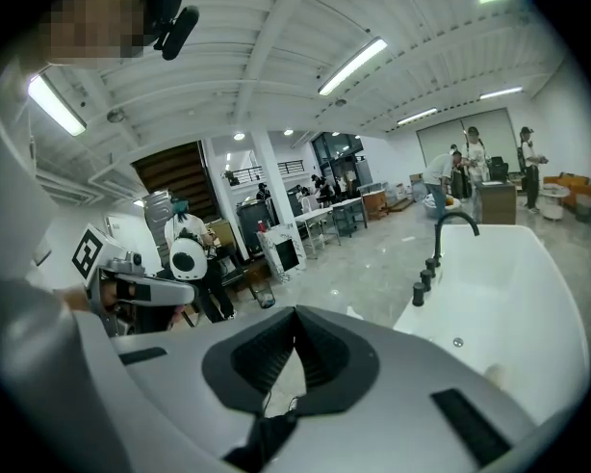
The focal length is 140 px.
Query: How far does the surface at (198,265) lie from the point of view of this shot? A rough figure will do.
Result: 1.0 m.
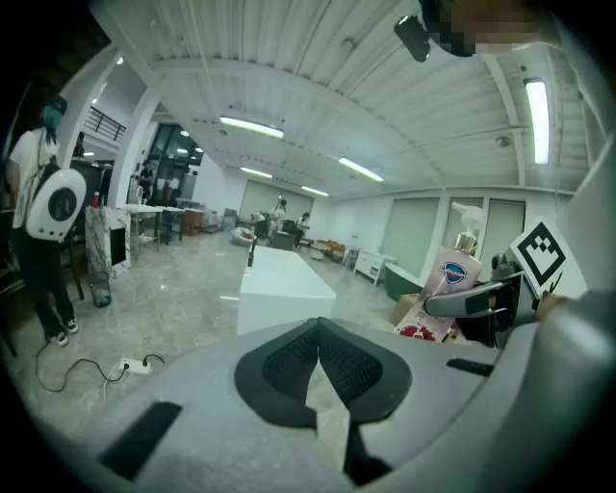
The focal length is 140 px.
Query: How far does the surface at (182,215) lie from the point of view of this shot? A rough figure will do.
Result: 2.9 m.
